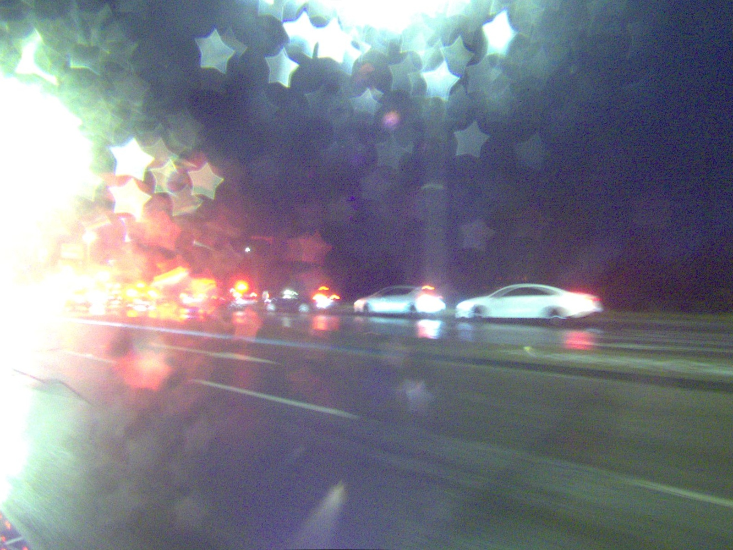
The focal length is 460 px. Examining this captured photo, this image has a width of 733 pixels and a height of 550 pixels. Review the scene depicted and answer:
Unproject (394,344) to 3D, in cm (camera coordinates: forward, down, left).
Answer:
(964, 142, -58)

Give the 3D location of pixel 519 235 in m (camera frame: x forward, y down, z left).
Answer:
(30.71, -2.52, -10.01)

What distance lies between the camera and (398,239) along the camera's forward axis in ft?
126

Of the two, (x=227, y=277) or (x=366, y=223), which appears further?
(x=227, y=277)

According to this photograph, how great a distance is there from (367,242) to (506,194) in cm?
1844

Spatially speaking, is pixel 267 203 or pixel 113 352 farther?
pixel 267 203

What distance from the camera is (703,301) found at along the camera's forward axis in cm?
2711

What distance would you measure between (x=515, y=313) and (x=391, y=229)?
2070 cm

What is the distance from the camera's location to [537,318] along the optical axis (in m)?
16.4

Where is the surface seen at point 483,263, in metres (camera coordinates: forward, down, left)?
(33.29, -0.78, -8.31)

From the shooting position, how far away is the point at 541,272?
107 feet

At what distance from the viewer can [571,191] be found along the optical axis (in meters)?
31.5

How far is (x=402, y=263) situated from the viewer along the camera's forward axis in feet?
118

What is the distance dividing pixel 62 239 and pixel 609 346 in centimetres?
6165

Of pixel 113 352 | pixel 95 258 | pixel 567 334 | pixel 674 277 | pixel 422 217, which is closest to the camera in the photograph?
pixel 113 352

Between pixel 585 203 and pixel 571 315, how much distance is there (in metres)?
18.1

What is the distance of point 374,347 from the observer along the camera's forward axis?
30.8 feet

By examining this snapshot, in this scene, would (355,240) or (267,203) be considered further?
(355,240)

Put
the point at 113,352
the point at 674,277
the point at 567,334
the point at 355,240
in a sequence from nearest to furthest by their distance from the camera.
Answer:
the point at 113,352 < the point at 567,334 < the point at 355,240 < the point at 674,277

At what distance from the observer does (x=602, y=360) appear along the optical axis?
729 cm

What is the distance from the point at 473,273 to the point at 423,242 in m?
5.09

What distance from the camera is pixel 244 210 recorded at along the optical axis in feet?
120

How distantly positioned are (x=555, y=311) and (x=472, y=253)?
19.4 meters
